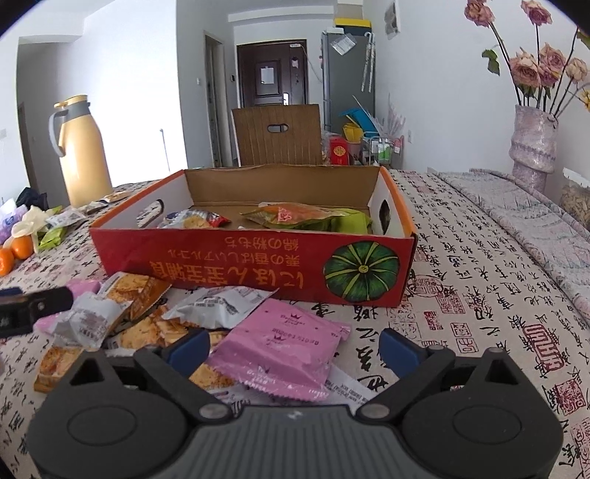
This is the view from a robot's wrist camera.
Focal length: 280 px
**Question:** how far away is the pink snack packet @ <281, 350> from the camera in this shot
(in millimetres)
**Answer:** Looks like 152 millimetres.

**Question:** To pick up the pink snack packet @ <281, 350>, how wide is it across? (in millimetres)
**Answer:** About 62 millimetres.

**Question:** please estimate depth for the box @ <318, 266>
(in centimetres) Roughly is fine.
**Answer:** Somewhere near 21 centimetres.

